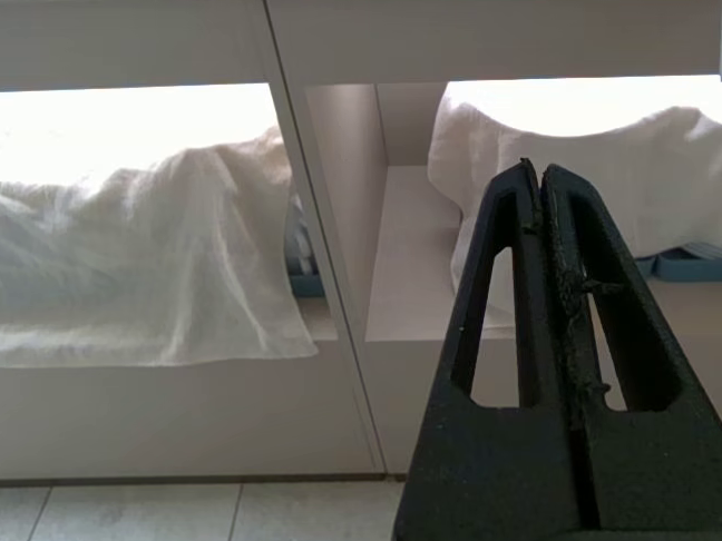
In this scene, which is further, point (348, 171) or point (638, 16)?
point (348, 171)

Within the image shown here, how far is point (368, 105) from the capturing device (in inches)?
38.40

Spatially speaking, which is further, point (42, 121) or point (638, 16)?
point (42, 121)

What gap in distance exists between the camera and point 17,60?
26.11 inches

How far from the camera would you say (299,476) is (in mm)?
1267

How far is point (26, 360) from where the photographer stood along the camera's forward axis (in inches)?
40.33

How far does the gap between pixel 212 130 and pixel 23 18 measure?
0.287 m

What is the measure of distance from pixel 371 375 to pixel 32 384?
18.16 inches

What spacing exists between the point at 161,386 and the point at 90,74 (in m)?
0.516

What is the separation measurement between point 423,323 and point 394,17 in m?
0.463

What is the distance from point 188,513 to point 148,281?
1.578ft

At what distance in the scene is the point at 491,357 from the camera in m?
0.931

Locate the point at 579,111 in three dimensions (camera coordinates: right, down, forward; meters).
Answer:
(0.253, -0.184, 0.805)

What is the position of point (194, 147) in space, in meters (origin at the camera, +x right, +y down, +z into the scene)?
(-0.192, -0.146, 0.892)

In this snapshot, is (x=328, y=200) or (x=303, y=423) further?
(x=303, y=423)

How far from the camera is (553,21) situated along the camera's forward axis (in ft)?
1.853

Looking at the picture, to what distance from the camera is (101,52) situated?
0.649 meters

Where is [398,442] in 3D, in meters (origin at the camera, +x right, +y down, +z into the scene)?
(0.061, 0.261, 1.124)

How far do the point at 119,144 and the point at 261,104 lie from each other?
0.185 m

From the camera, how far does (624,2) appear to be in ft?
1.778

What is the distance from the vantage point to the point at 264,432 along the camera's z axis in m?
1.134

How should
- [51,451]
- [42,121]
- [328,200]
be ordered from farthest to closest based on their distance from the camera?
[51,451], [42,121], [328,200]

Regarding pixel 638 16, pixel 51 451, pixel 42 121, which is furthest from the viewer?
pixel 51 451
